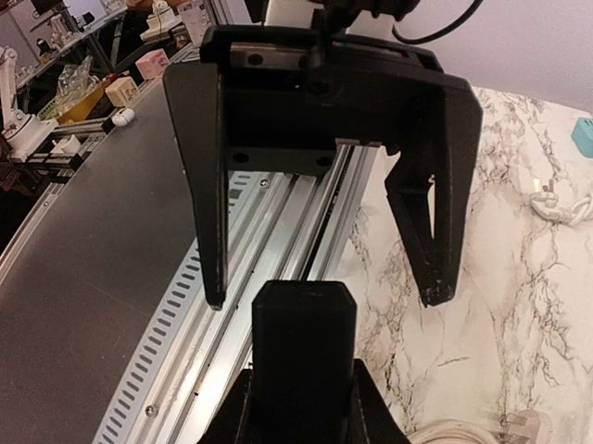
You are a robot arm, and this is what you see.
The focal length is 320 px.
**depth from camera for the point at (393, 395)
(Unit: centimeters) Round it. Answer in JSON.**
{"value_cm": 21}

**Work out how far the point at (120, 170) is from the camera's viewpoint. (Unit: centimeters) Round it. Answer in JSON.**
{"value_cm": 49}

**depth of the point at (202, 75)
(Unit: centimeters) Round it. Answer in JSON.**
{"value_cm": 9}

